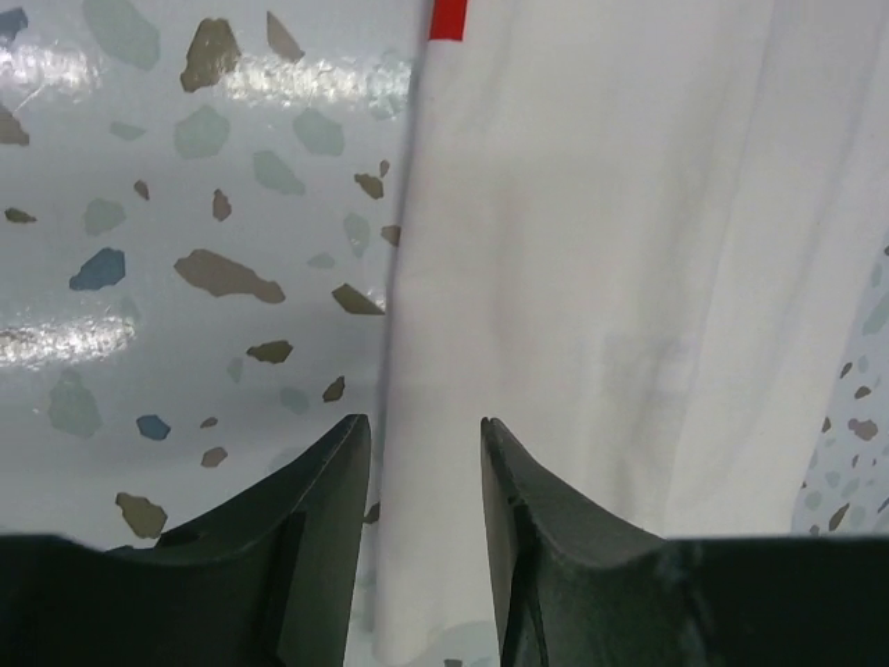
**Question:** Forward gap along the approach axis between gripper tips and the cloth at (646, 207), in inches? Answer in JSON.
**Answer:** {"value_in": 3.7}

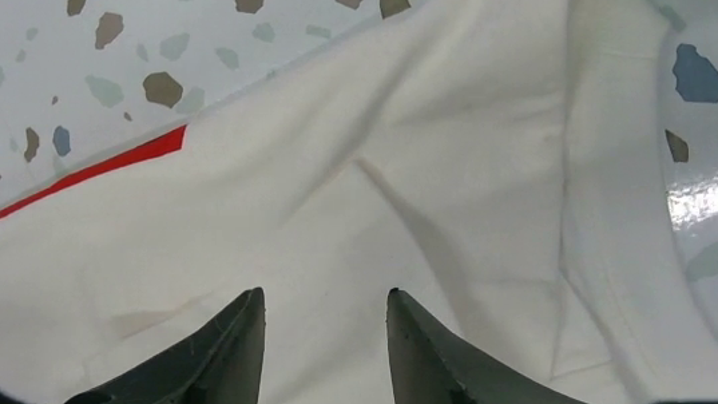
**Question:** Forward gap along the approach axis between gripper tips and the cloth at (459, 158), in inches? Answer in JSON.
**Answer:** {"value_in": 2.9}

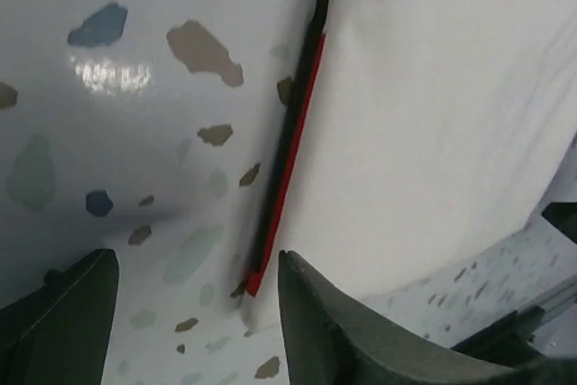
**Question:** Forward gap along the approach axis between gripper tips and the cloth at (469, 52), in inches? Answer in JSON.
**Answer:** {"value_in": 3.1}

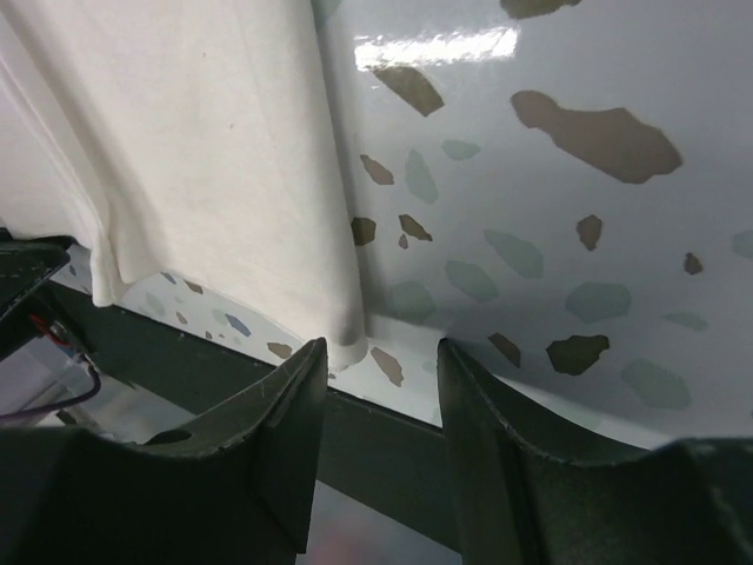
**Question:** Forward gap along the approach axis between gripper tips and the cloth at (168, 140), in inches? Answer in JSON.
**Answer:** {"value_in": 2.1}

